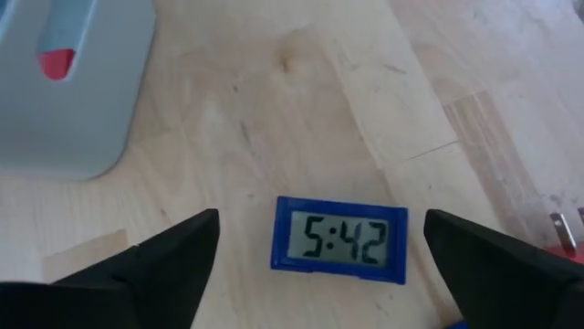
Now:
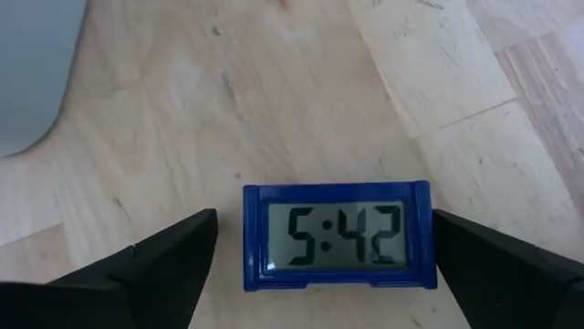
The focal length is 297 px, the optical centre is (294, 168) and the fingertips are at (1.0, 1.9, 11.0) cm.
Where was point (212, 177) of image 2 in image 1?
[232, 197]
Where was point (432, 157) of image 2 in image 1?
[394, 183]
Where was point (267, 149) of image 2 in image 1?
[272, 176]
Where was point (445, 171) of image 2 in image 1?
[403, 194]
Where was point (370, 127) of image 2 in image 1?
[348, 160]
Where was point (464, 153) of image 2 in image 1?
[418, 181]
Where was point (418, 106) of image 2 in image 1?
[384, 145]
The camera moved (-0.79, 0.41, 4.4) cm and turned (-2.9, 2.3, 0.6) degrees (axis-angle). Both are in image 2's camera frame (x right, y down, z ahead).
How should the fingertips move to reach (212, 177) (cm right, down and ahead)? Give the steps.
Match in image 1: (232, 197)
Lens distortion: small
Corrected for the turn = (232, 197) rotated by (2.9, -2.3, -0.6) degrees = (220, 183)
Disparity in x = 220 − 212 = 8 px, too small to triangulate
Depth ≈ 12.0 cm
Right of the camera = (x − centre x) × depth / focal length = (212 − 294) × 12.0 / 297 = -3.3 cm
Down from the camera = (y − centre y) × depth / focal length = (177 − 168) × 12.0 / 297 = 0.4 cm
From the fingertips = (right, down, depth) − fingertips = (-3.3, 0.4, 12.0) − (1.0, 1.9, 11.0) = (-4.3, -1.5, 1.0) cm
If I closed now, would that point be between the fingertips? maybe
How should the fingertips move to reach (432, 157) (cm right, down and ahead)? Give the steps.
Match in image 1: (394, 183)
Lens distortion: small
Corrected for the turn = (394, 183) rotated by (2.9, -2.3, -0.6) degrees = (381, 167)
Disparity in x = 381 − 432 = -51 px
Pixels from centre = 381 − 294 = 87 px
Depth = (focal length × move right − pixels from centre × move ahead) / disparity = (297 × (-0.79) − 87 × 4.4) / (-51) = (-234.63 − 382.8) / (-51) = -617.43 / (-51) = 12.1 cm
Right of the camera = (x − centre x) × depth / focal length = (432 − 294) × 12.1 / 297 = 5.6 cm
Down from the camera = (y − centre y) × depth / focal length = (157 − 168) × 12.1 / 297 = -0.4 cm
From the fingertips = (right, down, depth) − fingertips = (5.6, -0.4, 12.1) − (1.0, 1.9, 11.0) = (4.6, -2.3, 1.1) cm
If I closed now, would that point be between the fingertips? no
